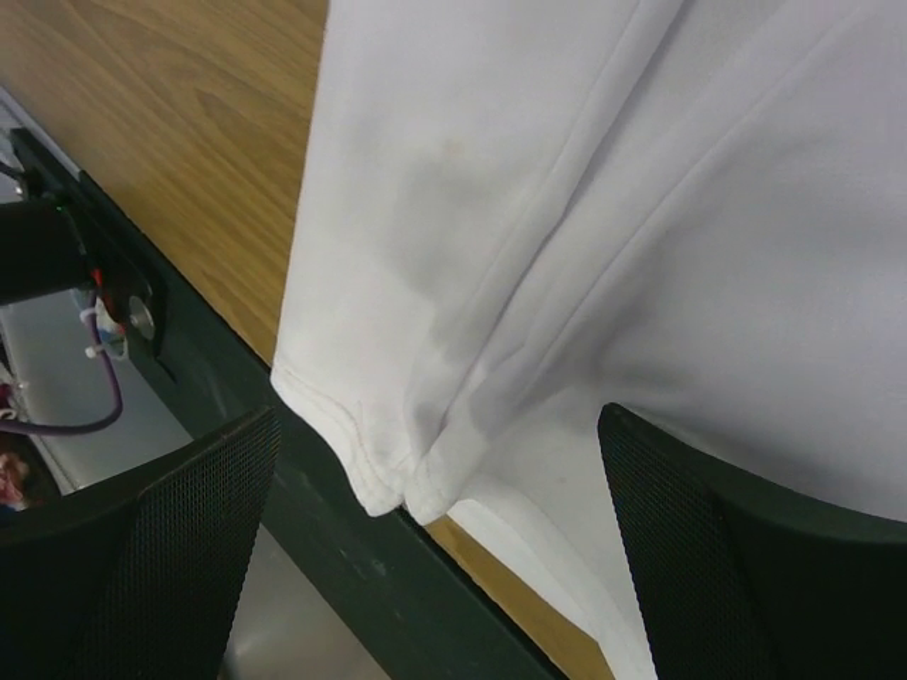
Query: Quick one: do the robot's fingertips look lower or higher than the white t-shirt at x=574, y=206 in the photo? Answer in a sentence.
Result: In the photo, the robot's fingertips appear lower than the white t-shirt at x=574, y=206.
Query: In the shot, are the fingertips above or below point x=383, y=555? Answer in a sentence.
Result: In the shot, the fingertips are above point x=383, y=555.
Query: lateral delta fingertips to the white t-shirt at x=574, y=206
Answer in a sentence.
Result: The side-to-side move that centers the gripper on the white t-shirt is 3.7 cm right.
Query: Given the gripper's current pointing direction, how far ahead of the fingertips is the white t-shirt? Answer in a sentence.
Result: The fingertips would draw level with the white t-shirt after a forward move of 4.0 cm.
